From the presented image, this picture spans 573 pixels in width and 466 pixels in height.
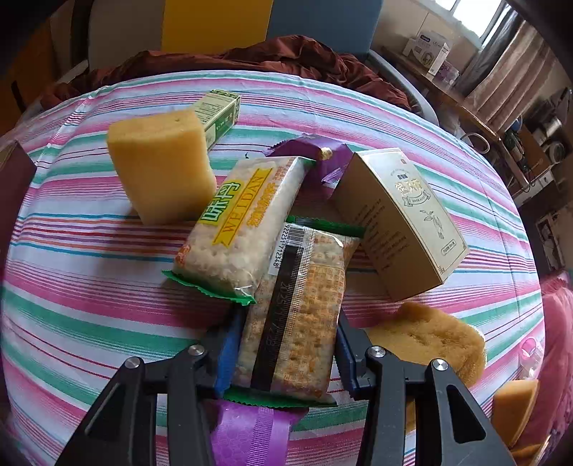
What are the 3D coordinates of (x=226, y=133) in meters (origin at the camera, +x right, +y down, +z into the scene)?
(-0.053, -0.106, 0.175)

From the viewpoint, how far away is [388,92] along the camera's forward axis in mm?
365

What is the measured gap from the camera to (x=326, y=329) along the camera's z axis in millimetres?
96

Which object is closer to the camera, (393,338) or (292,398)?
(292,398)

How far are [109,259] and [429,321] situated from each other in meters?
0.22

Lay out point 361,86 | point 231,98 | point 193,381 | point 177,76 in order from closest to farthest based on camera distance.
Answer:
point 193,381 → point 231,98 → point 177,76 → point 361,86

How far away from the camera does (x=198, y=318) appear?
0.11 metres

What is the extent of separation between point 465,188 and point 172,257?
1.208ft

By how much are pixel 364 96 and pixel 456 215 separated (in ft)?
0.75

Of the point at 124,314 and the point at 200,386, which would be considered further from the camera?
the point at 124,314

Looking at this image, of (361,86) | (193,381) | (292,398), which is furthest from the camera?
(361,86)

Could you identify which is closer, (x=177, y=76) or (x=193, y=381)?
(x=193, y=381)

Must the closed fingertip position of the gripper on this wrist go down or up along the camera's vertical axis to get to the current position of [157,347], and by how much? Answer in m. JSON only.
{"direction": "down", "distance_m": 0.019}

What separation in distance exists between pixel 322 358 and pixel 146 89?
34.5 cm

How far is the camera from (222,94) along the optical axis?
0.507 ft

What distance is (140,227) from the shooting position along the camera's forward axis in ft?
0.41

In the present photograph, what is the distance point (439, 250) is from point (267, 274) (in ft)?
0.33

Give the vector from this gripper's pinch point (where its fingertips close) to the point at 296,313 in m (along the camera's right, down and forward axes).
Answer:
(0.004, -0.007, -0.029)

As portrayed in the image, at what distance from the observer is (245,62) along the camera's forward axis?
26.1 cm

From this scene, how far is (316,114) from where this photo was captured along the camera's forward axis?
0.21m

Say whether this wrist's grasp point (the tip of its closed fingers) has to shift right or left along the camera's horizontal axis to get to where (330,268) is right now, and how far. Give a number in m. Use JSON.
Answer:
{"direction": "right", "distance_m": 0.022}

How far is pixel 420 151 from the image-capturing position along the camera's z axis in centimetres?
23.5

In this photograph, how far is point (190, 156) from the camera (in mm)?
98

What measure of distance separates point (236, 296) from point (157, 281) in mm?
58

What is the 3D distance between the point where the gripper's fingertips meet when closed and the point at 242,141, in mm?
145

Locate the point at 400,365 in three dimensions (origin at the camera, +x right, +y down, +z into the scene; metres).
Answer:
(0.044, 0.044, 0.068)

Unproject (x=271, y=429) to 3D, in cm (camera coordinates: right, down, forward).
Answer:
(-0.6, 7.7, 7.2)
